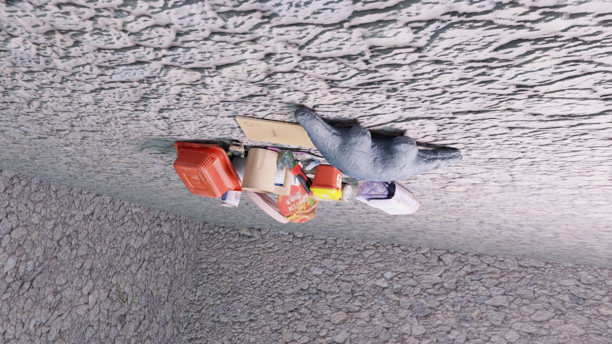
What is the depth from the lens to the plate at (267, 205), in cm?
150.4
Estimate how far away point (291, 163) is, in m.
1.121
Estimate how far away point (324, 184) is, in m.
1.151
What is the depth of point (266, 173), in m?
1.074
